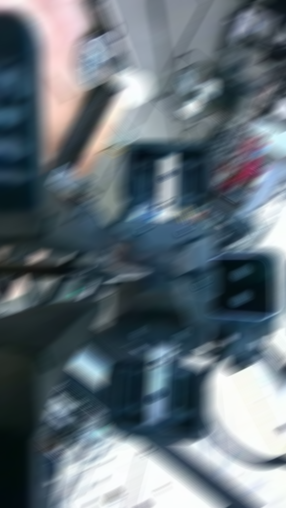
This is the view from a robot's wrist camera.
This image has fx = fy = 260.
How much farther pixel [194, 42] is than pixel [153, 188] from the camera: 268.4 cm.
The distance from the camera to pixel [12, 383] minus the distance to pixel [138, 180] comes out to -13.4 cm.
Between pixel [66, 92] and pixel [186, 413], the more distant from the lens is pixel [66, 92].
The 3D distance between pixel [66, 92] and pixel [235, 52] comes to 444.7 cm.
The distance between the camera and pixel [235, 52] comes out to 374.5 cm.
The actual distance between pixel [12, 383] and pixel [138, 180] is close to 15.7 cm.
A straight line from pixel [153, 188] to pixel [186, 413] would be 15.1 cm long.
